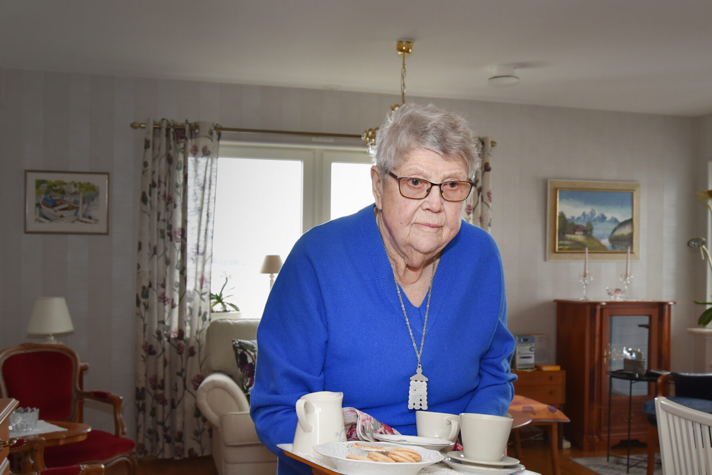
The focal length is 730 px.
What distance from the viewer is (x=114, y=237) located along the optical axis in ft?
16.4

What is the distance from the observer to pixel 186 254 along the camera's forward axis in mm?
4900

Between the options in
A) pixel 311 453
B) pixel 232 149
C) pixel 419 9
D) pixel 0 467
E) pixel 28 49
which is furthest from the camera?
pixel 232 149

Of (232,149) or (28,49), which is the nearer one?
(28,49)

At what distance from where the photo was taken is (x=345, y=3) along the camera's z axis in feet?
11.5

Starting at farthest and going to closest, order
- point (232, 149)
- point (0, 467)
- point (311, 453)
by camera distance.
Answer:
point (232, 149) → point (0, 467) → point (311, 453)

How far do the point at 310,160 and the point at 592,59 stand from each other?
6.86 feet

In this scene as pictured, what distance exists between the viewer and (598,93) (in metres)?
5.26

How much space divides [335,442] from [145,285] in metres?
3.94

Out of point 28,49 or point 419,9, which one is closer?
point 419,9

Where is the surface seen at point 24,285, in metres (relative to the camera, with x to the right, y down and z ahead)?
(-2.15, 0.31, 4.86)

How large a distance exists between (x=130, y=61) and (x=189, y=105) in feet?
1.89

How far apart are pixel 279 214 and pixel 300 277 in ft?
13.3

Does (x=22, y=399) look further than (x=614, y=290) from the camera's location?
No

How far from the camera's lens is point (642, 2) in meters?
3.37

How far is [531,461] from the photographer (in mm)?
4952

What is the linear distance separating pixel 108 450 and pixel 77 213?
1.91 m

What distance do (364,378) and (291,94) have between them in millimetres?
4218

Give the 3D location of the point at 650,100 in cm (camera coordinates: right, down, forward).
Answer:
(223, -103, 547)

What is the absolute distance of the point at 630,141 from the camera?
19.5ft

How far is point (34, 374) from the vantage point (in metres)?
3.88

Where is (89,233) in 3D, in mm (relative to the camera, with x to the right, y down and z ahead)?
(-1765, -22, 4958)

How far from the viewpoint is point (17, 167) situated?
4839 millimetres
